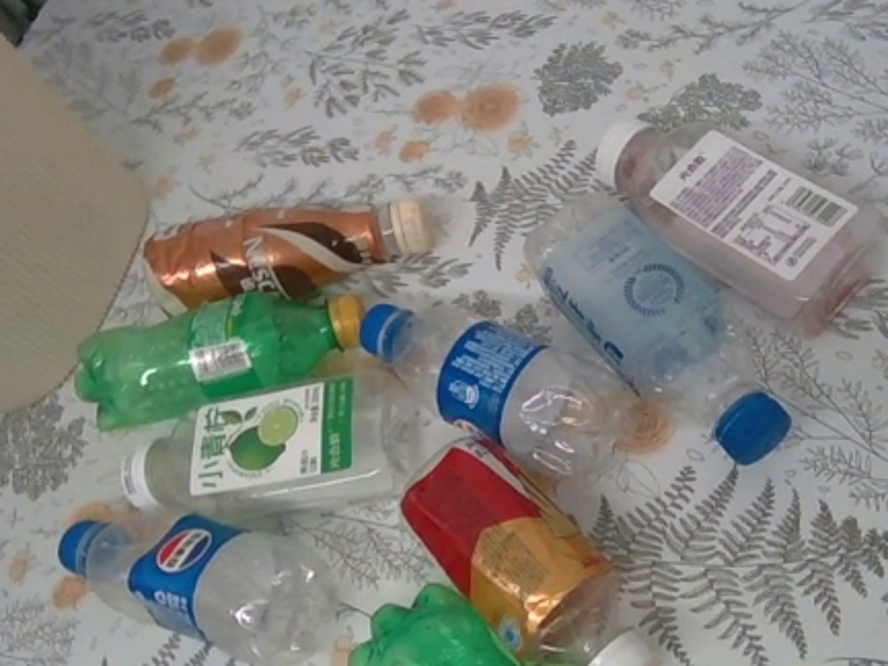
Tell me which way the white cap at (627, 656) should move sideways to be centred in the frame.
Answer:
Left.
width of the blue cap at (751, 428) less than 7 centimeters? (Y/N)
Answer:
Y.
Answer down or up: on screen, which way is the blue cap at (751, 428) from the white cap at (627, 656)?
Answer:
Up.
